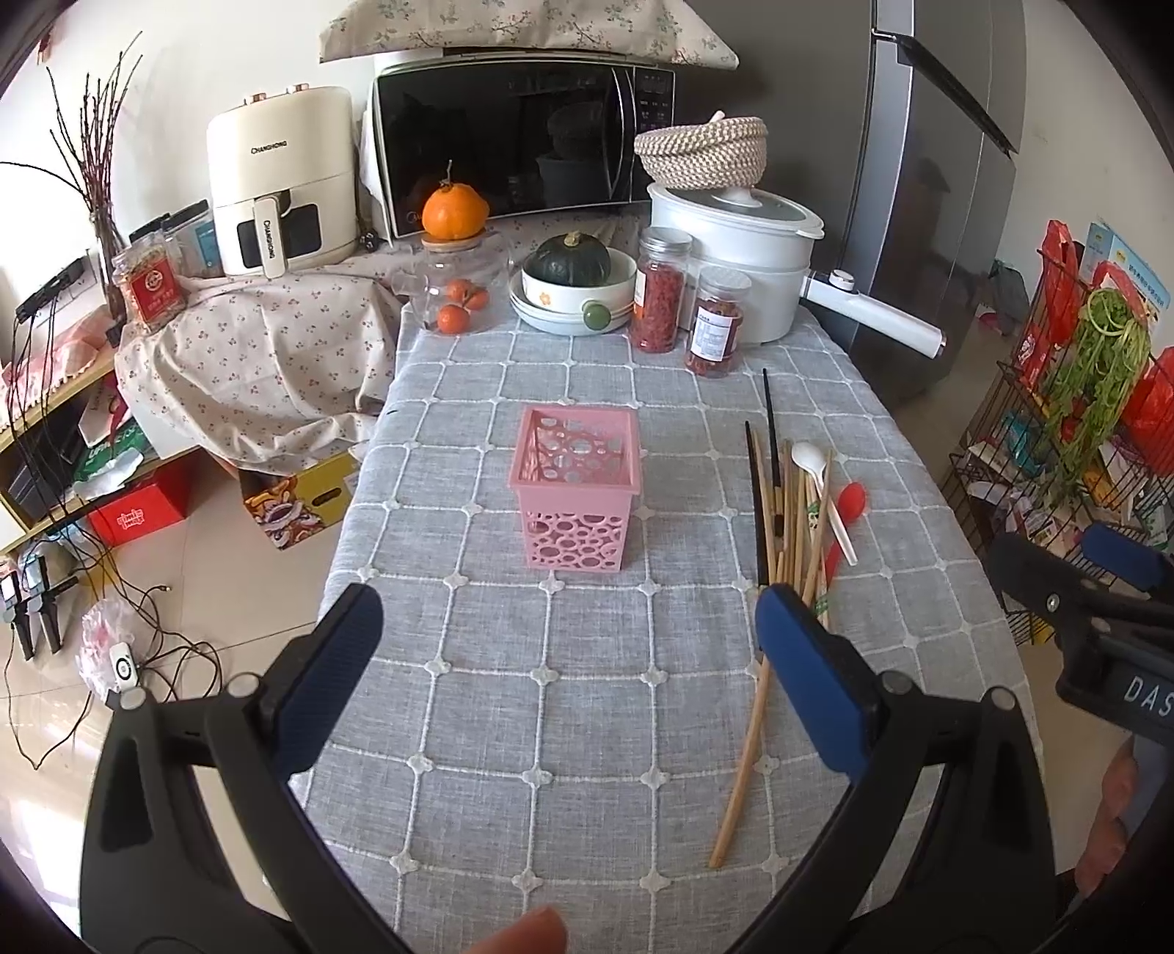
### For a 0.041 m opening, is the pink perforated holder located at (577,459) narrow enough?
no

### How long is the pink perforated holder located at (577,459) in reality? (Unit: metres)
0.117 m

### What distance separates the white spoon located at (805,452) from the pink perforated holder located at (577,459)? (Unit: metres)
0.237 m

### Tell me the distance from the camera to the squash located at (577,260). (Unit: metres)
0.511 m

